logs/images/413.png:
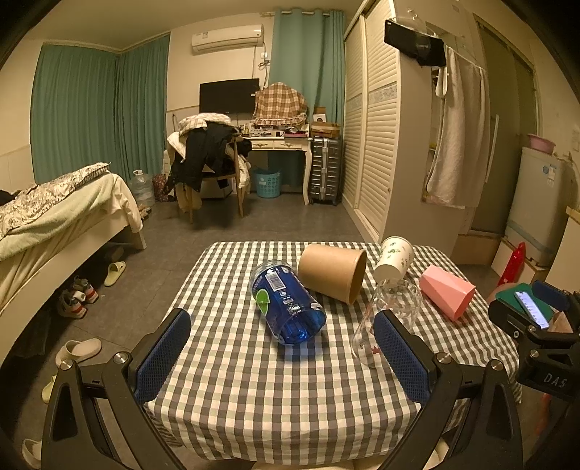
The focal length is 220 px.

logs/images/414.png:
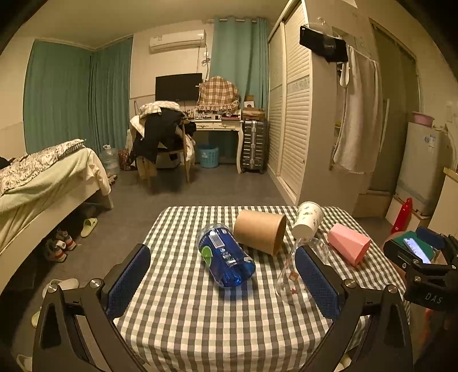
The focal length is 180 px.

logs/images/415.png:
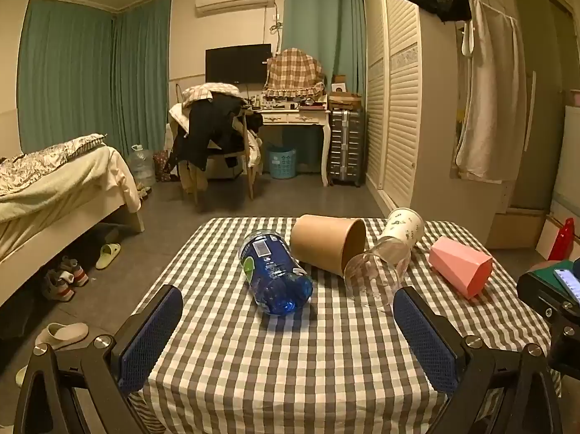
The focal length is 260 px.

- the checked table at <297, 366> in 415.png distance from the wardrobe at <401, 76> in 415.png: 1.70 meters
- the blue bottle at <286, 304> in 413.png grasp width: 0.06 meters
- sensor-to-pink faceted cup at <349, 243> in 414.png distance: 0.28 meters
